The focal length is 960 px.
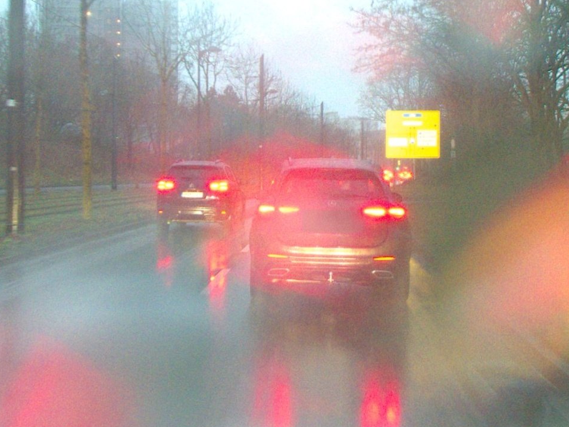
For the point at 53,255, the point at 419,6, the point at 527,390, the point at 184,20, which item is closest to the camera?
the point at 527,390

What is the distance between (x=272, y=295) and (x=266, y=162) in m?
1.34

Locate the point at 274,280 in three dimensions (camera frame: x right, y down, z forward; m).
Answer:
(-0.11, 0.67, 10.12)

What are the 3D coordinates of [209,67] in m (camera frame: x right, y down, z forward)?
(-3.46, -6.41, 44.18)

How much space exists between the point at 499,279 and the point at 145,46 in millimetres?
24308

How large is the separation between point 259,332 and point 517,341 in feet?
8.94

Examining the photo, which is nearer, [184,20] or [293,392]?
[293,392]

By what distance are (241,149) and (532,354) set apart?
3.69 metres

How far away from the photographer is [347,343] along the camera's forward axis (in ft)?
33.0

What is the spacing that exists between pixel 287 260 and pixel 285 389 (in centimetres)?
127

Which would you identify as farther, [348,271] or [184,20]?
[184,20]

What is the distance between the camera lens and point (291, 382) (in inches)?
386

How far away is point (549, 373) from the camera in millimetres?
7629

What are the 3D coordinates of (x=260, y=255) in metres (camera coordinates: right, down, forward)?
(-0.25, 0.42, 10.13)

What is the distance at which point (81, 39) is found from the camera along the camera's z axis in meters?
23.4

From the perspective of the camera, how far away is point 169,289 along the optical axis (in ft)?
32.8

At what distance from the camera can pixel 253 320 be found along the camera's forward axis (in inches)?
396

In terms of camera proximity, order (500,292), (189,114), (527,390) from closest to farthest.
(527,390) < (500,292) < (189,114)

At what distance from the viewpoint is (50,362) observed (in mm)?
7546

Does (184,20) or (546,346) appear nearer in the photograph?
(546,346)

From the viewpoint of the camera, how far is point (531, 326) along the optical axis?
8.89m

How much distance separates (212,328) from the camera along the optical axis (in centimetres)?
977

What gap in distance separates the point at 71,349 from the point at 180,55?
81.1 feet
